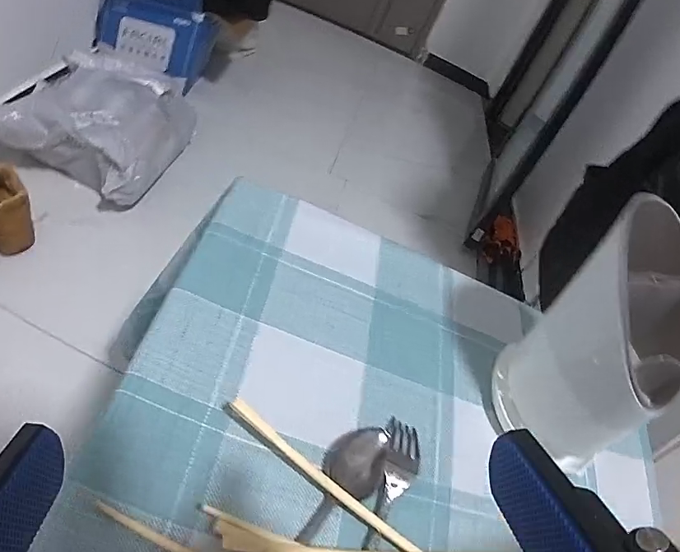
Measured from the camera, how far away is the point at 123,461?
221mm

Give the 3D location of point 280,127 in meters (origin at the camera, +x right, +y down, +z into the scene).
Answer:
(-0.158, -0.411, 1.363)

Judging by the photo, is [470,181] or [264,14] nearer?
[264,14]

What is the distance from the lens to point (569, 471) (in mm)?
331

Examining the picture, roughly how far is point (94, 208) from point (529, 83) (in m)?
1.793

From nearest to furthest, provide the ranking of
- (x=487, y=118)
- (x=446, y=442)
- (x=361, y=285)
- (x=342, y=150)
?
(x=446, y=442) → (x=361, y=285) → (x=342, y=150) → (x=487, y=118)

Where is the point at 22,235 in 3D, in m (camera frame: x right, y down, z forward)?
(-0.527, -0.073, 0.730)

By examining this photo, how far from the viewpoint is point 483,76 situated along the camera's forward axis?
2.391m

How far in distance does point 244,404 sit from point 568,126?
1.273m

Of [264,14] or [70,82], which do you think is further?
[264,14]

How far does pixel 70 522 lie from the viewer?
188mm

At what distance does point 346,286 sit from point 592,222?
1.692ft

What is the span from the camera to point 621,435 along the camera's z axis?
291 millimetres

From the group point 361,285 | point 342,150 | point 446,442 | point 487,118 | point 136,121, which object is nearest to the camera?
point 446,442

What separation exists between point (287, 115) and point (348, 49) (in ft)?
2.847

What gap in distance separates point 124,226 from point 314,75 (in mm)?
1102

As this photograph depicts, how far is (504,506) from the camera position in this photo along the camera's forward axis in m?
0.100

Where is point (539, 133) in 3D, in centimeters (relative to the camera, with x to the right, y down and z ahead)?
(46.3, -32.3, 107.2)

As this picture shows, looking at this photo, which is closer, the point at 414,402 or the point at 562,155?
the point at 414,402

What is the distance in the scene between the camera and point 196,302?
307 millimetres

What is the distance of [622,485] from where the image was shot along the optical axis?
356 millimetres

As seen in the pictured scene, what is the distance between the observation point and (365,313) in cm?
36.3

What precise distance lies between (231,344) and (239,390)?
1.22 inches
